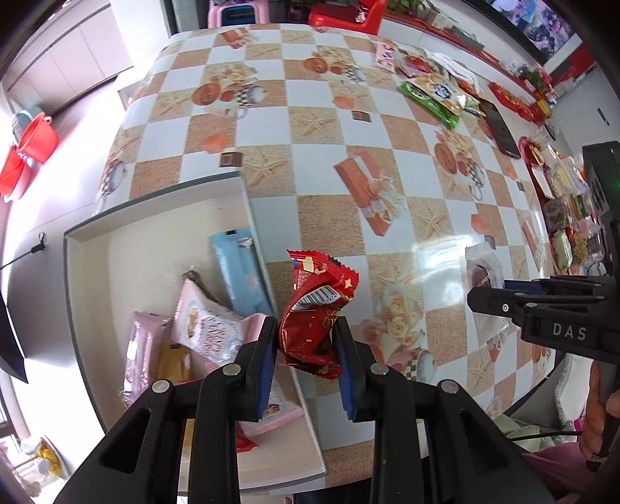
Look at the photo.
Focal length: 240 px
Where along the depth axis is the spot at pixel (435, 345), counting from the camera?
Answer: approximately 0.218 meters
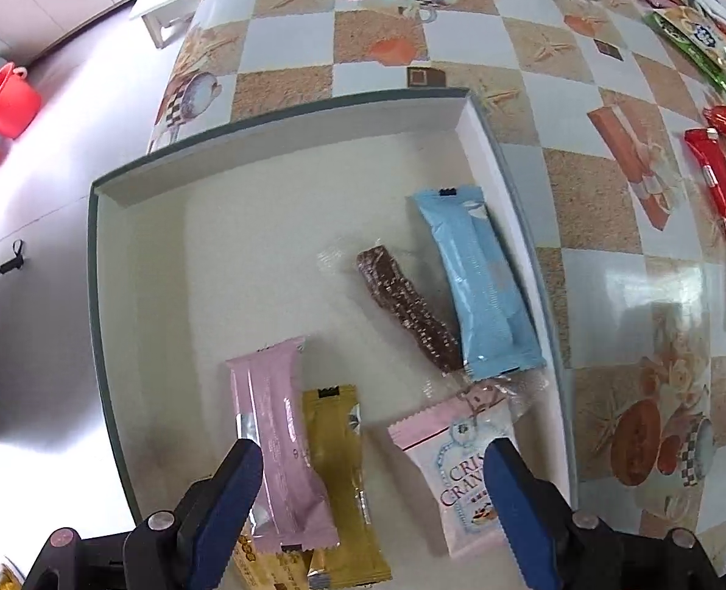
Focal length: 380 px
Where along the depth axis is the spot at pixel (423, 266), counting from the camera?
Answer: approximately 0.178 meters
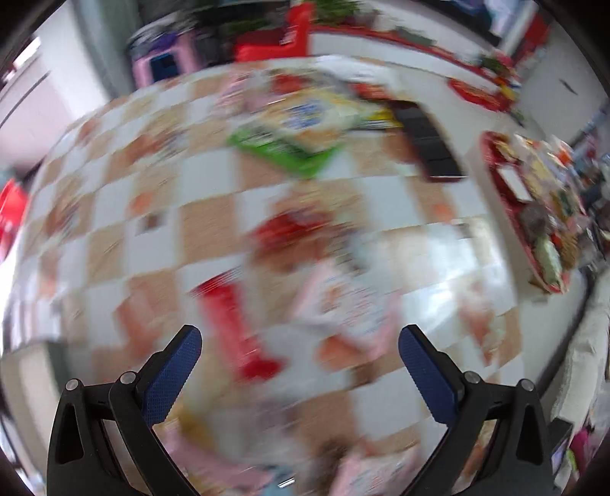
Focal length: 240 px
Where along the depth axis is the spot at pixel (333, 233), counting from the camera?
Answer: approximately 0.236 meters
